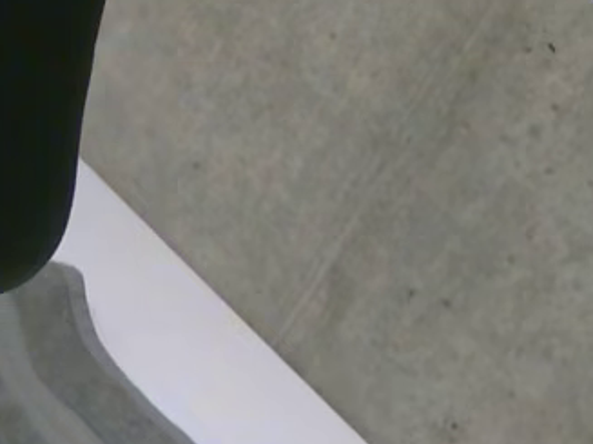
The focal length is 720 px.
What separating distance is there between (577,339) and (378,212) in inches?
9.26

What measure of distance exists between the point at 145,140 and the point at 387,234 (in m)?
0.353

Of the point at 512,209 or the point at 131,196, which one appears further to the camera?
the point at 131,196

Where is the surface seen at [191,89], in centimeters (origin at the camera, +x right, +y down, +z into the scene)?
(-12.3, -15.9, 88.0)

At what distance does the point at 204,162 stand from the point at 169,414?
13.37 inches

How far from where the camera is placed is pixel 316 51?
782 millimetres

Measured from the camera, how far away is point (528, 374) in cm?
64.5

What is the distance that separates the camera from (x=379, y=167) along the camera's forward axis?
73.6 centimetres

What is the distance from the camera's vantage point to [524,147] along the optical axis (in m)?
0.651

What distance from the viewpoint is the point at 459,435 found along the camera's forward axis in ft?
2.238

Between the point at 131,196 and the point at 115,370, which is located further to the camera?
the point at 131,196

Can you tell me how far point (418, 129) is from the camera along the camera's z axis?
28.08 inches

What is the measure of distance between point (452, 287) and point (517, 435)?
151mm

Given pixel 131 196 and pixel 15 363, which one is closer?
pixel 15 363

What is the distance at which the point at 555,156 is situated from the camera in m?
0.634

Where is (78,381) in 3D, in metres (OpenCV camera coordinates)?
(-0.164, 0.122, 0.582)

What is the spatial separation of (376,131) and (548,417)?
1.078 ft

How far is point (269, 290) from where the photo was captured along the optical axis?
31.90 inches

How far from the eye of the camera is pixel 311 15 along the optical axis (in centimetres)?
78.6

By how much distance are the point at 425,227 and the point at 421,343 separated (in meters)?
0.116

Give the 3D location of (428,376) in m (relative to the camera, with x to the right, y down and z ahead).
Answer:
(0.132, 0.152, 0.701)
